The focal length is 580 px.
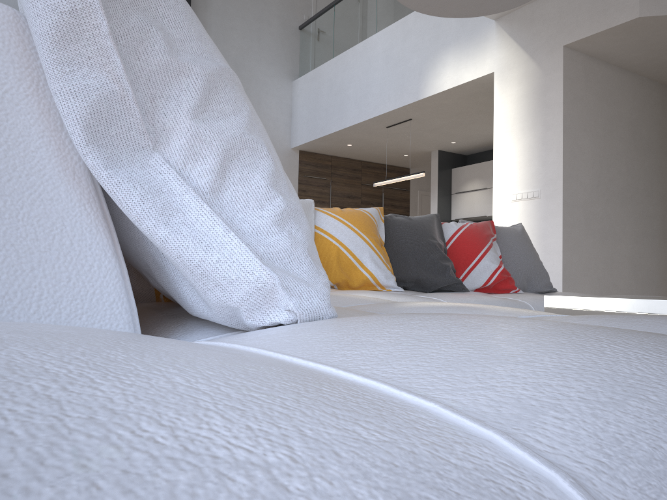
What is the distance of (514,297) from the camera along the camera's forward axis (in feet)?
7.54

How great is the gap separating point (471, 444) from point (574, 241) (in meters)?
5.07

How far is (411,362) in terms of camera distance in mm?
308

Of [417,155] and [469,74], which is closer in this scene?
[469,74]

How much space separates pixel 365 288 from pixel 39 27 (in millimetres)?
2046

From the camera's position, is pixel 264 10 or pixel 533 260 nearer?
pixel 533 260

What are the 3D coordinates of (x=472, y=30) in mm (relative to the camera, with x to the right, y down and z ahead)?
(1385, -2184, 5755)

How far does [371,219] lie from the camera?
104 inches

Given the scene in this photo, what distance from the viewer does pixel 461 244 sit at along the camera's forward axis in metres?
2.91

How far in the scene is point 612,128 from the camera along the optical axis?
521 centimetres

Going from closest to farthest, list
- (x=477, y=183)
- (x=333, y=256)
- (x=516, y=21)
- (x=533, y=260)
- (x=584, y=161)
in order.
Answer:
1. (x=333, y=256)
2. (x=533, y=260)
3. (x=584, y=161)
4. (x=516, y=21)
5. (x=477, y=183)

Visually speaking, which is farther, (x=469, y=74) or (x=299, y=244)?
(x=469, y=74)

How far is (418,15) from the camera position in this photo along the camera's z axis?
6.48 m

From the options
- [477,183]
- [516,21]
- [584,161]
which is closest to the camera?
[584,161]

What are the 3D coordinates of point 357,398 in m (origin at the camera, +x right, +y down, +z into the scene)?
(0.01, 0.06, 0.23)

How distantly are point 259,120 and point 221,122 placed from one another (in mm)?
85

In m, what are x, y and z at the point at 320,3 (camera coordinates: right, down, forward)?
(-0.21, -3.96, 9.27)

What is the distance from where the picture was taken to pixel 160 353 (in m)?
0.26

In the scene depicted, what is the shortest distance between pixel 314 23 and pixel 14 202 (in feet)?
28.9

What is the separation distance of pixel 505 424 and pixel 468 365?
0.08 metres

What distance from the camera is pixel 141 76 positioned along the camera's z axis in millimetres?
542

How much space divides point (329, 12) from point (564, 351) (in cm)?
871

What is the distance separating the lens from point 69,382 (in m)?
0.18
